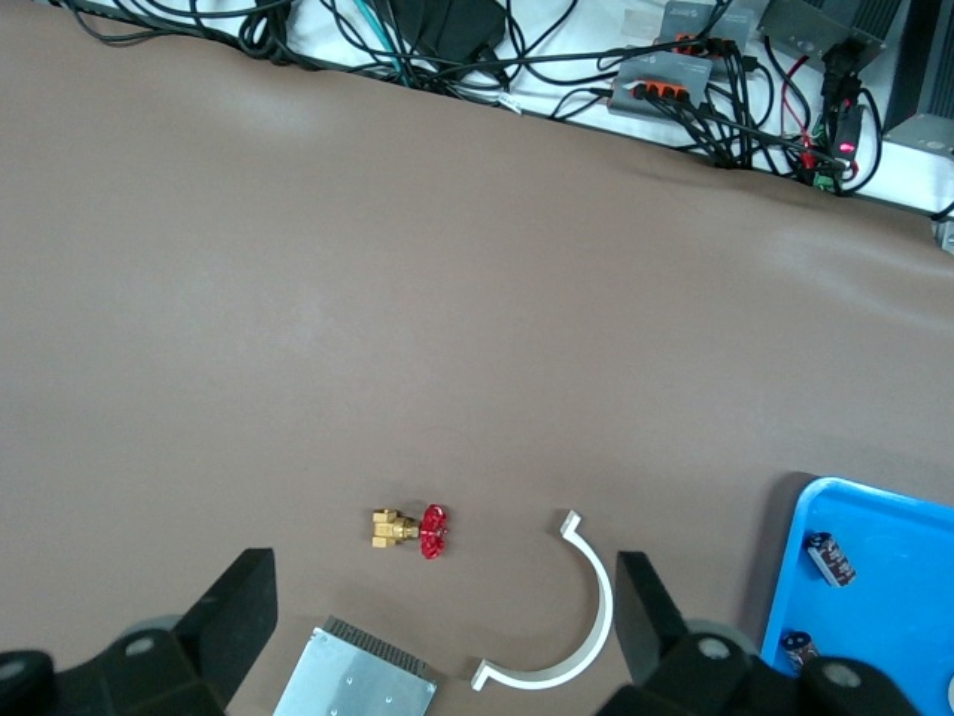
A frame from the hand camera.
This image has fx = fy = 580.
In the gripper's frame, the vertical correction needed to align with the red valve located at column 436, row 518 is 0.12 m down.
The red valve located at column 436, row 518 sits 0.41 m from the gripper's fingertips.
